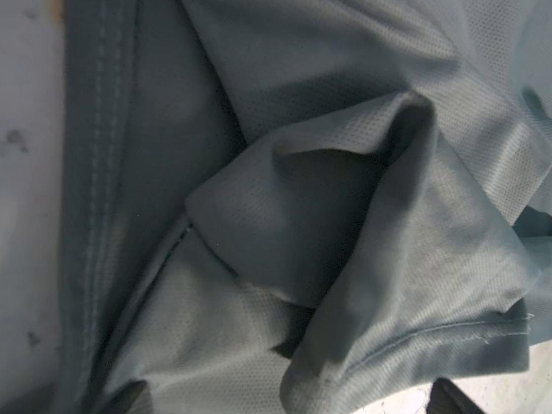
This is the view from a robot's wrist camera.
- how far is the grey cloth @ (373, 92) in front of gripper along the direction its pointing
Use cm. Number only.
= 3.7
- is the gripper right of the grey cloth
= no
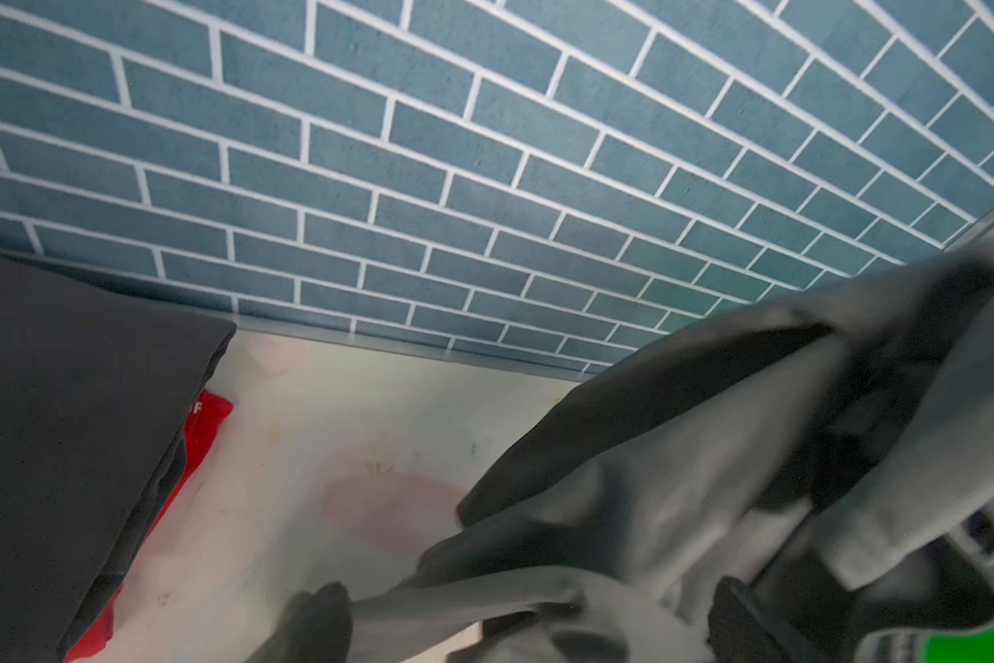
- how far is the cloth @ (77, 368) in front of gripper along the direction its pointing
Use cm. Number only.
= 17.4
- is the gripper right of the cloth @ (77, 368)
= yes
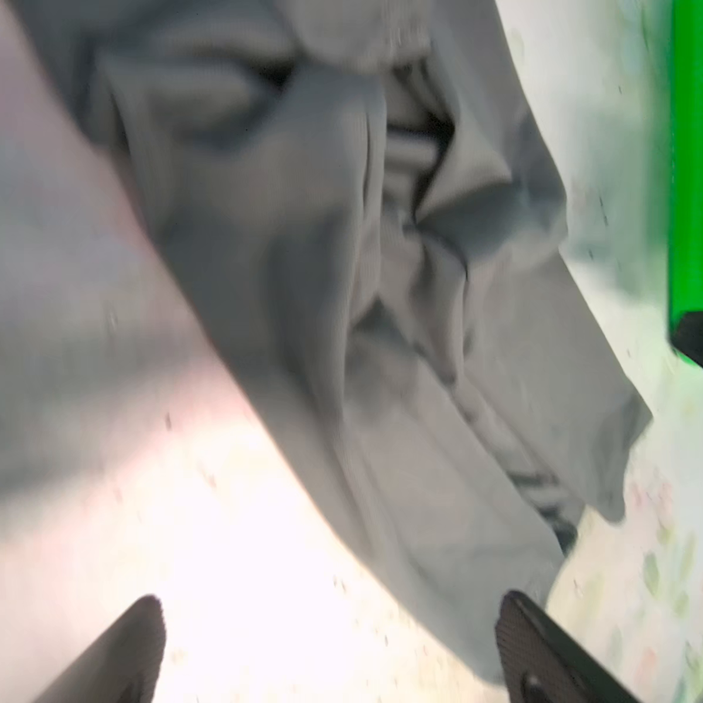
- how far is the grey cloth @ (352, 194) in front of gripper along the direction its pointing
Use cm. Number only.
= 8.1
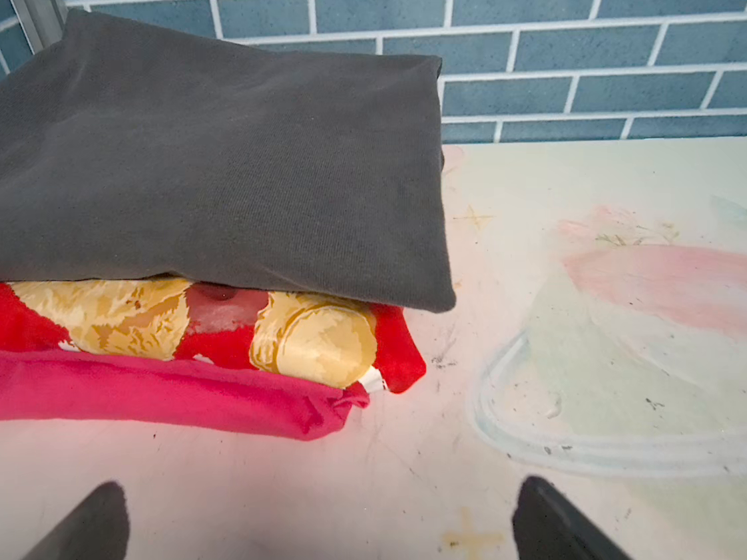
- how far is the grey cloth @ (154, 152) in front of gripper along the direction its pointing
Use cm. Number only.
= 13.8
